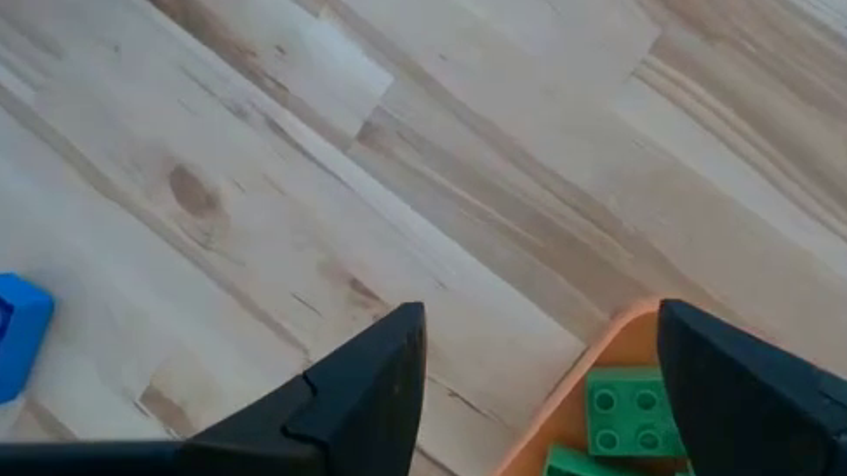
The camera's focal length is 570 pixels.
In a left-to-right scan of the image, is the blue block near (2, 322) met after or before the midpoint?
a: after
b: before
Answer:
b
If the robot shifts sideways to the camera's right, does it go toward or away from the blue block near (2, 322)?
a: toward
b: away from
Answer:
b
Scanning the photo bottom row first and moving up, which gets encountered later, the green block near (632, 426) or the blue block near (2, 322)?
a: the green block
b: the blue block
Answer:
b
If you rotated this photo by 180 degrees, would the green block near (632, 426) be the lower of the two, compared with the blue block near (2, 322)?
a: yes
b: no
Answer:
b
